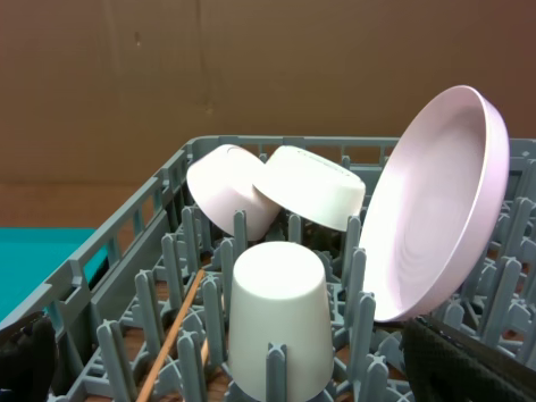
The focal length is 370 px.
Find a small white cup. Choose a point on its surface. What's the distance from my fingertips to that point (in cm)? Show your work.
Where the fingertips would meet: at (229, 333), depth ≈ 9.5 cm
Small white cup: at (279, 298), depth ≈ 20.2 cm
Forward = object depth - fingertip depth = 20.2 - 9.5 = 10.7 cm
Right of the fingertips ≈ 2.8 cm
Down from the fingertips ≈ 2.0 cm
Total distance = sqrt(forward^2 + right^2 + down^2) = sqrt(10.7^2 + 2.8^2 + 2.0^2) = 11.2 cm
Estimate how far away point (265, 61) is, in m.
0.541
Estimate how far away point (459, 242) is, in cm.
19.3
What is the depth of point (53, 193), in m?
0.651
